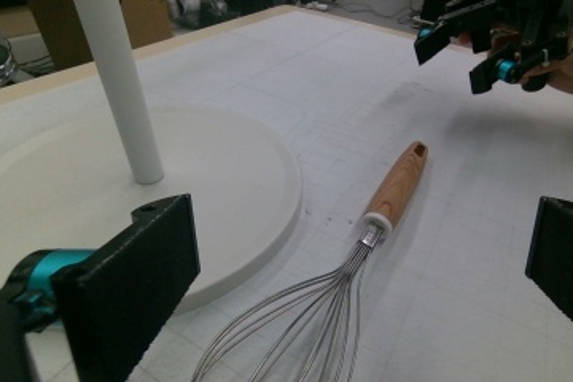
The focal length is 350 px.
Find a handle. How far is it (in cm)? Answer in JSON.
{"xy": [385, 210], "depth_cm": 21.8}
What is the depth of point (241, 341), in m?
0.17
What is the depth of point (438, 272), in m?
0.21
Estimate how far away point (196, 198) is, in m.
0.22
